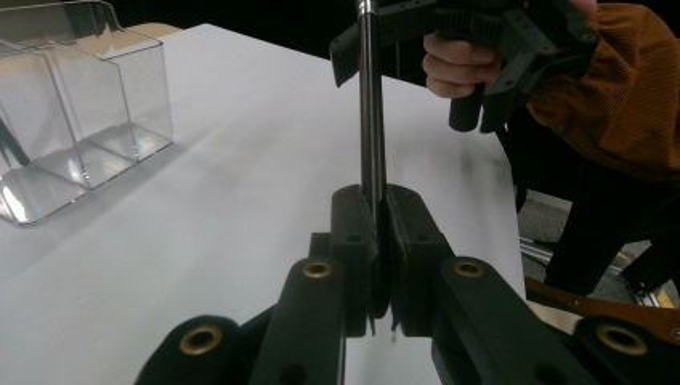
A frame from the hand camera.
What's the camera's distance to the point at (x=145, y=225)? ~22.9 cm
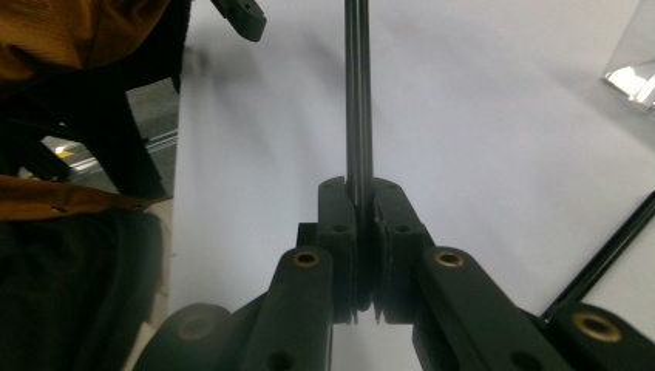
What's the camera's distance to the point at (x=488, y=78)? ~25.5 cm
